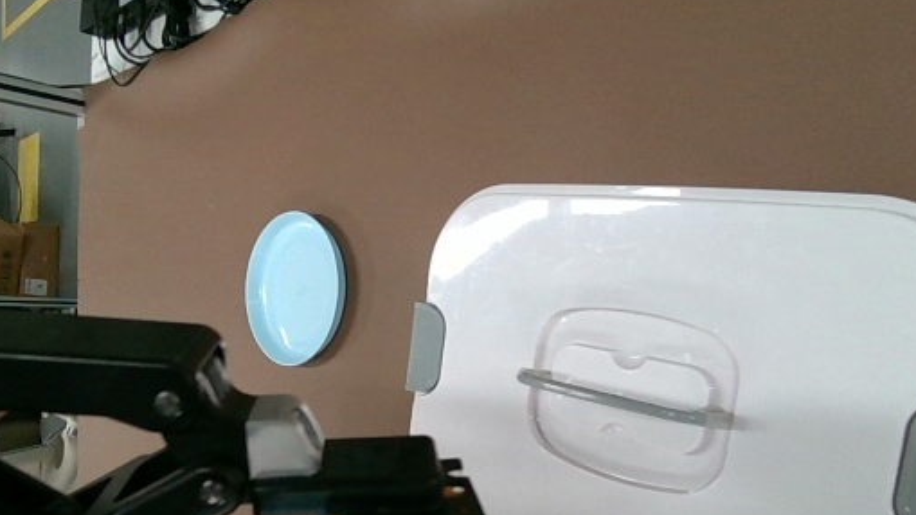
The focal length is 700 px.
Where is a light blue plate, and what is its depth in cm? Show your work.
Position in the image: (296, 278)
Endpoints: (295, 211), (295, 364)
Apparent size = 364 - 211 = 153 px
Physical size ≈ 17.8 cm
Distance from the camera = focal length · physical size / apparent size = 700 · 17.8 / 153 = 81.4 cm
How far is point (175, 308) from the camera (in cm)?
102.4
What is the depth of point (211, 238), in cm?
96.3
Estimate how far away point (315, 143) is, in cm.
81.6
